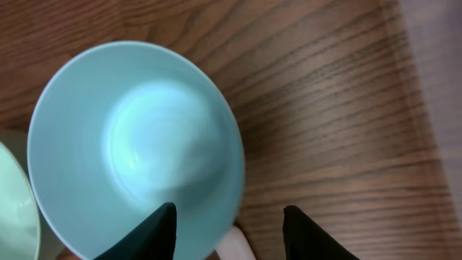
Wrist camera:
Relative to the hand, does the teal cup at (x=135, y=143) fall on the left or right? Reply in plain English.
Looks like left.
How far forward until the jaws are level with the teal cup at (x=135, y=143)? Use meters. Reply in plain English.
0.074m more.
